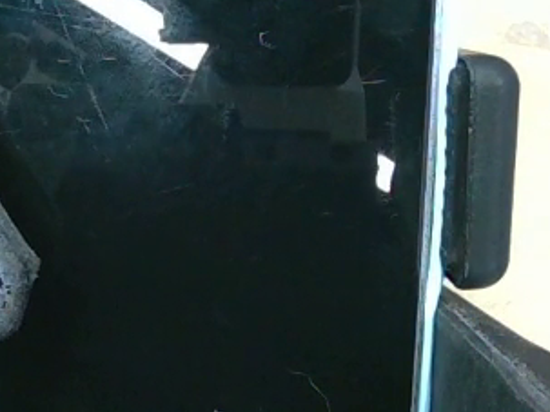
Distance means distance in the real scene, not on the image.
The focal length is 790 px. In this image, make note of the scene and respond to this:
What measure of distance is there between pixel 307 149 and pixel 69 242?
3.9 cm

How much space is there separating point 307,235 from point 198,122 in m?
0.024

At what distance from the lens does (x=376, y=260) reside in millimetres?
123

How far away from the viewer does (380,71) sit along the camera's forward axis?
117mm

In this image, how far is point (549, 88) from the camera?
0.367m

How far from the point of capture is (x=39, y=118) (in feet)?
0.383

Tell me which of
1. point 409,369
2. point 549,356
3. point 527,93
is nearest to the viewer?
point 549,356

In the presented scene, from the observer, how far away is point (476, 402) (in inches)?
4.35

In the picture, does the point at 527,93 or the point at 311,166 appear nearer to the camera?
the point at 311,166

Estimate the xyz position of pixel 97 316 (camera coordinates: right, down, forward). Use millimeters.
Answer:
(-28, 18, 123)

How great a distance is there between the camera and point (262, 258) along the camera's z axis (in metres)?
0.123

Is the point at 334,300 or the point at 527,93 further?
the point at 527,93

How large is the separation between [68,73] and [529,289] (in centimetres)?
27.9

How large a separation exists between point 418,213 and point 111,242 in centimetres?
4.7

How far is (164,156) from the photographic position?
0.390ft

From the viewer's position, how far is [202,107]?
0.117 meters

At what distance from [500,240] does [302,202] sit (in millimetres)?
30

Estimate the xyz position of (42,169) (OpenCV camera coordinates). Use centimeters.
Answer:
(-3.6, -0.6, 11.8)

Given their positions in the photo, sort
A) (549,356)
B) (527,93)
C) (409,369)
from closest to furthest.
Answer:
(549,356) → (409,369) → (527,93)

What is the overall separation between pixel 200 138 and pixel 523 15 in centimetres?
29.4

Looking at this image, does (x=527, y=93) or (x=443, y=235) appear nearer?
(x=443, y=235)

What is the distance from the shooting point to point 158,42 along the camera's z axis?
0.115 metres

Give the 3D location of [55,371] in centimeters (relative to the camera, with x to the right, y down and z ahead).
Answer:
(-3.5, 2.7, 12.4)
